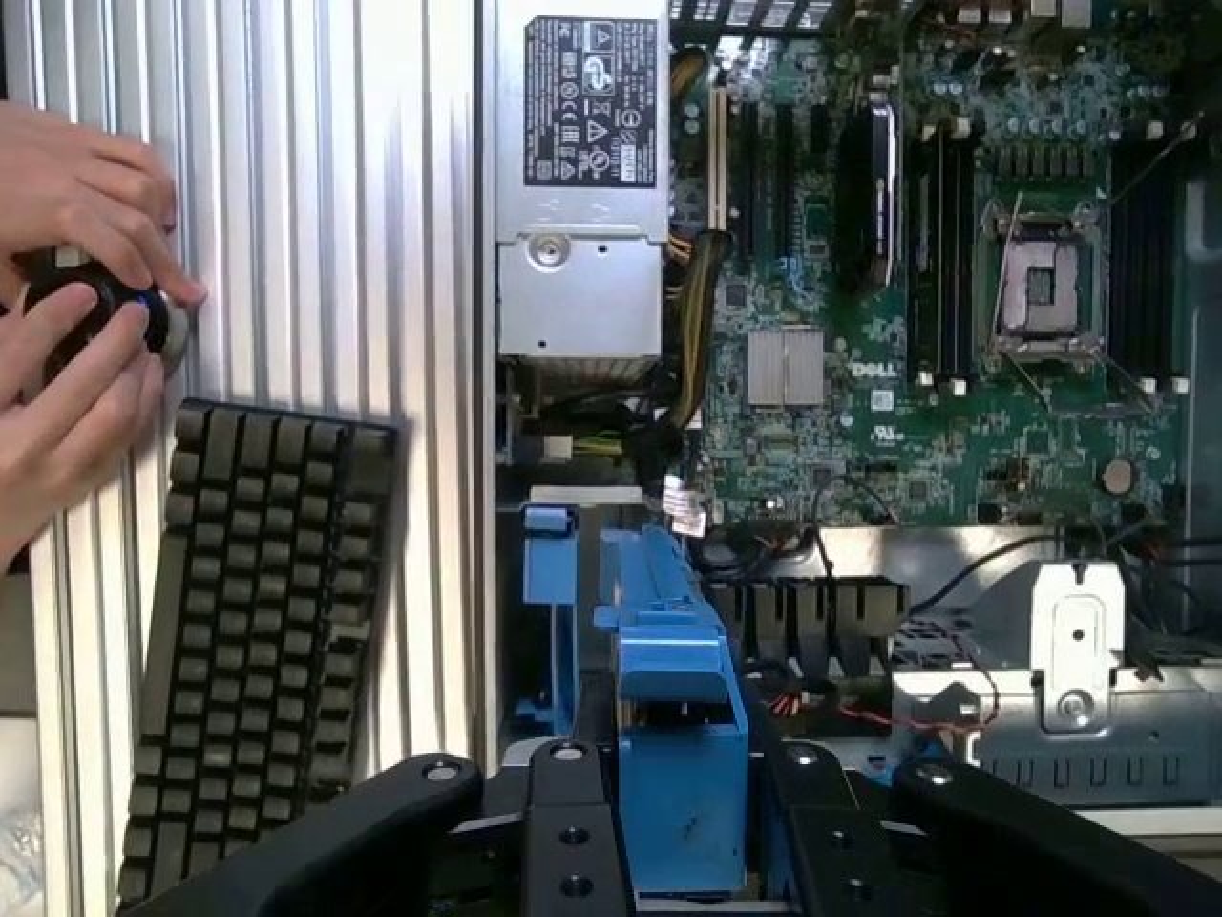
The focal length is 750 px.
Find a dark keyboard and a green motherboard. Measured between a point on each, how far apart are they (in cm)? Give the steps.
Dark keyboard: at (270, 564), depth ≈ 42.8 cm
Green motherboard: at (999, 438), depth ≈ 45.1 cm
Difference across the image ≈ 43.6 cm
Depth difference = 45.1 - 42.8 = 2.3 cm
Straight-line distance = √(difference across the image² + depth difference²) = √(43.6² + 2.3²) = 43.7 cm
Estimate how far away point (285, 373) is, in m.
0.453
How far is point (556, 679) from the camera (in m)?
0.330
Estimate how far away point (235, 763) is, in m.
0.433
